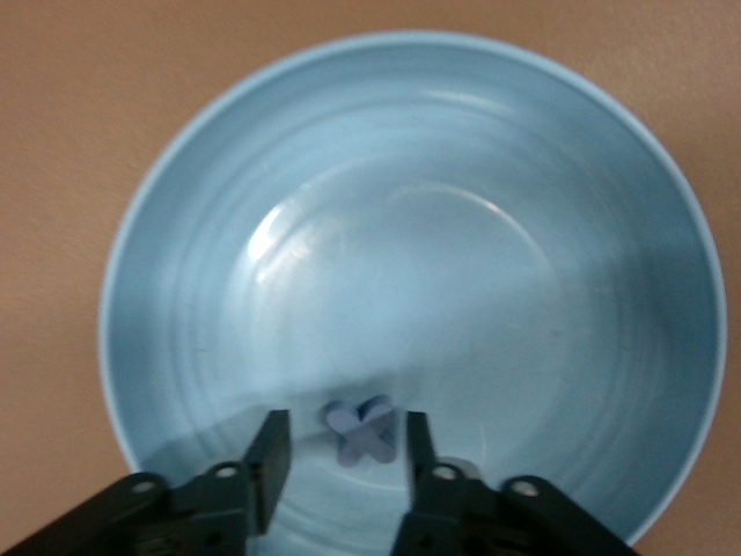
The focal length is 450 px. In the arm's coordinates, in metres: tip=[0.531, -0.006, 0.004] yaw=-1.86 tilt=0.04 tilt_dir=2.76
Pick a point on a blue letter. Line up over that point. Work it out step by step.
Blue letter: pixel (358, 429)
Spot straight below the gripper: (346, 449)
Error right in the picture ≈ 0.005 m
Error up in the picture ≈ 0.009 m
Picture right, in the arm's axes = (cos(yaw), sin(yaw)) = (cos(-1.86), sin(-1.86)) = (-0.285, -0.958)
Picture up, in the arm's axes = (-sin(yaw), cos(yaw)) = (0.958, -0.285)
Move = error right × picture right + error up × picture up = 0.005 × (-0.285, -0.958) + 0.009 × (0.958, -0.285) = (0.007, -0.007) m
Target = tip + move = (0.531, -0.006) + (0.007, -0.007) = (0.538, -0.013) m
Distance to move = √(0.007² + (-0.007)²) = 0.010 m
Lined up before moving (within 0.02 m)? 0.010 < 0.02, so yes
